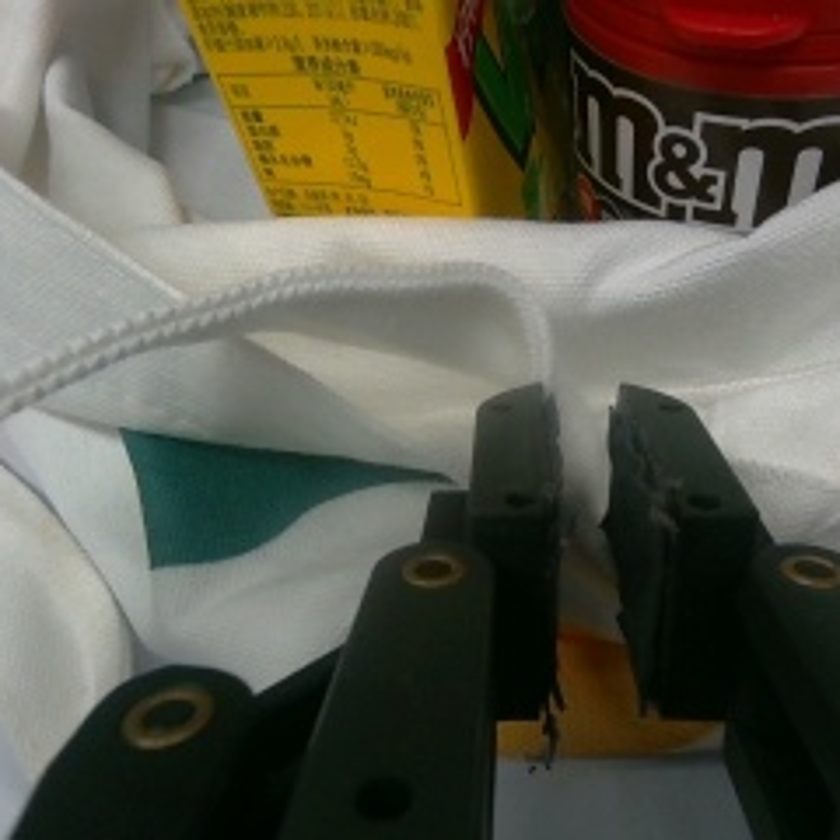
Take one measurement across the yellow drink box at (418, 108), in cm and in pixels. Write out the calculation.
True size: about 5.2 cm
Opposite edges: (222, 108), (540, 108)
Size in pixels = 540 - 222 = 318 px
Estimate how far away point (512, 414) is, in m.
0.09
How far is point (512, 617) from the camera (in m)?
0.08
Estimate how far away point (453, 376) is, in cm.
10.0
